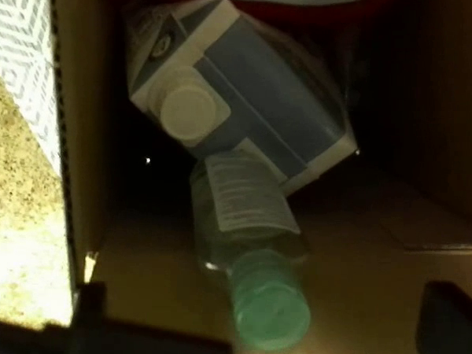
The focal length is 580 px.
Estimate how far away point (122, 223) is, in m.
0.273
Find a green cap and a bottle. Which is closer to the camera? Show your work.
Green cap: at (268, 300), depth ≈ 17.2 cm
Bottle: at (248, 236), depth ≈ 19.9 cm
Depths: 17.2 < 19.9
Answer: green cap
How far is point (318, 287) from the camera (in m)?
0.212
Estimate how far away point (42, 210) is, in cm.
49.9
